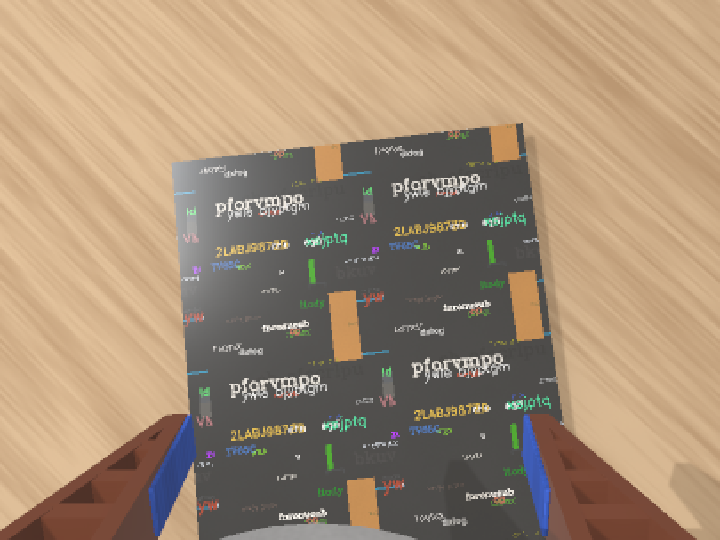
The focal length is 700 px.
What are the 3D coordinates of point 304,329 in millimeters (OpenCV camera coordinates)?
(-20, 21, 259)

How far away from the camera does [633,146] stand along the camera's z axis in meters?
0.26

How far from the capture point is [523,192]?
0.25 meters

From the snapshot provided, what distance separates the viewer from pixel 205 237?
0.861 feet

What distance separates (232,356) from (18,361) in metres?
0.09

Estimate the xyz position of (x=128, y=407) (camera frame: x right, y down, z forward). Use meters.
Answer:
(-0.086, 0.051, 0.274)

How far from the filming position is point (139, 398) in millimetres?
274

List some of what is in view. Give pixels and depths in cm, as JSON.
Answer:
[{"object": "book", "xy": [370, 341], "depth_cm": 25.7}]

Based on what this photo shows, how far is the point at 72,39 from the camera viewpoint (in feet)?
0.92

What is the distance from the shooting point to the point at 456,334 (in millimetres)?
254

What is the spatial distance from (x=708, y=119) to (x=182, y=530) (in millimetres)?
252

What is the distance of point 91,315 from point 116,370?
0.076 feet

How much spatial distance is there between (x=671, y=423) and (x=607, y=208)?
3.26 inches

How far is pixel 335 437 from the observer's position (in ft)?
0.84

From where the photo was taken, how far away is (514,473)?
0.825 ft
